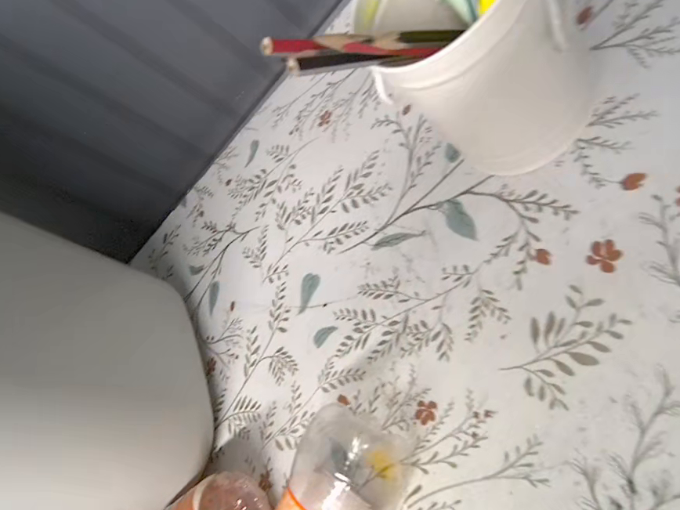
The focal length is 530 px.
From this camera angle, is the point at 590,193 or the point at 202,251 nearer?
the point at 590,193

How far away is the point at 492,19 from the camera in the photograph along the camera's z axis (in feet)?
0.738

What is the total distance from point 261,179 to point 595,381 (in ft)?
1.068

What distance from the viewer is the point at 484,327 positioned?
11.99 inches

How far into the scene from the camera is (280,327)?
1.353 ft

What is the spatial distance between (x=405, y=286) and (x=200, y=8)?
30.8 cm

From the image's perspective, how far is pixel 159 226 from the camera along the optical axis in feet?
2.046

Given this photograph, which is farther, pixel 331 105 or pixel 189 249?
pixel 189 249

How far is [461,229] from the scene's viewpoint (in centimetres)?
33.4

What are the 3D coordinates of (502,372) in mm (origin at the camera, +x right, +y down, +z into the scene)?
(89, 61, 290)

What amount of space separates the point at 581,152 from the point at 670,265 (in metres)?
0.077

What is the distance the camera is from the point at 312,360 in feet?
1.251

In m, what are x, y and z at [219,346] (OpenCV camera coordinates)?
(-0.104, 0.074, 0.453)

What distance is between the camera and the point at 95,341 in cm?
36.6

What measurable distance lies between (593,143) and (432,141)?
4.26 inches

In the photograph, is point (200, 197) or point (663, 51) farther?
point (200, 197)

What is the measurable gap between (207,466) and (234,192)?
232 millimetres

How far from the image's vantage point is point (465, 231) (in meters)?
0.332

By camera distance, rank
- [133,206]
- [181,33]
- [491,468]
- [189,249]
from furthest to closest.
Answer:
[133,206], [189,249], [181,33], [491,468]

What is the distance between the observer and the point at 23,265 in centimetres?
35.7

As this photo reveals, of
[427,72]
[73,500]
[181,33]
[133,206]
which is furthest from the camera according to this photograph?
[133,206]

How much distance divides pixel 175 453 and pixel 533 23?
343mm

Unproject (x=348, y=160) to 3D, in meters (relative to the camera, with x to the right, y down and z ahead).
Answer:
(0.006, -0.070, 0.419)
